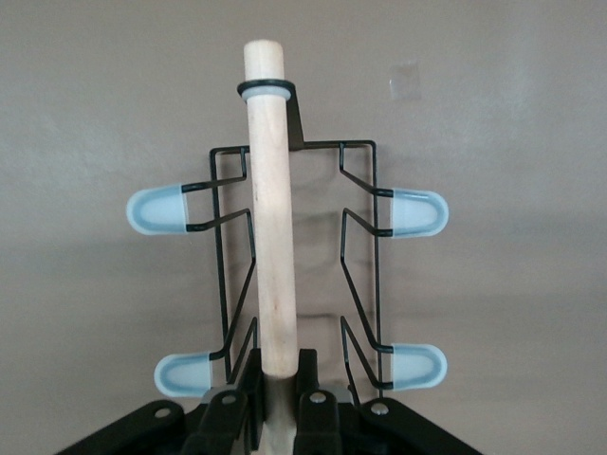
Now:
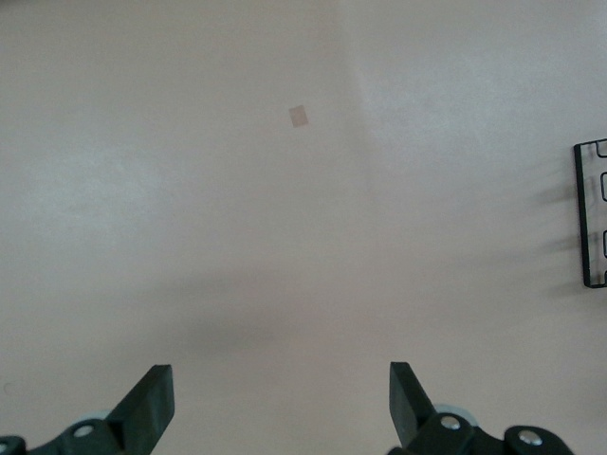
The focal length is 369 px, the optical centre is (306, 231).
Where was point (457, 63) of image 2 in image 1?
out of view
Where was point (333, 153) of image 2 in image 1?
[457, 165]
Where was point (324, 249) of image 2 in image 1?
[406, 337]
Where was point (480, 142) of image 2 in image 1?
out of view
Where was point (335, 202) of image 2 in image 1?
[442, 256]
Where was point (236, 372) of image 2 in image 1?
out of view
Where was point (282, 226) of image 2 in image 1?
[337, 282]
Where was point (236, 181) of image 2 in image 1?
hidden
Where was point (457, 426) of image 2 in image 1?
on the gripper
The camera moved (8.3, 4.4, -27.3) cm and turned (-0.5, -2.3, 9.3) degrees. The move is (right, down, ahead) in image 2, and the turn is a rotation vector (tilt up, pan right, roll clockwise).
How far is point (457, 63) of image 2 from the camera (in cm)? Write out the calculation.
In image 1: out of view, so can't triangulate
Estimated depth ~ 54.5 cm
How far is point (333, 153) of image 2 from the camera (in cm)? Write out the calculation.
In image 1: (457, 165)
Lens distortion: small
Without the rotation = (457, 165) rotated by (0.5, 2.3, -9.3) degrees = (462, 135)
Parallax in x = 462 - 333 = 129 px
Pixels from centre = 462 - 306 = 156 px
Depth = (focal length * move right - pixels from centre * move ahead) / parallax = (369 * 8.3 - 156 * (-27.3)) / 129 = (3062.7 - (-4258.8)) / 129 = 7321.5 / 129 = 56.8 cm
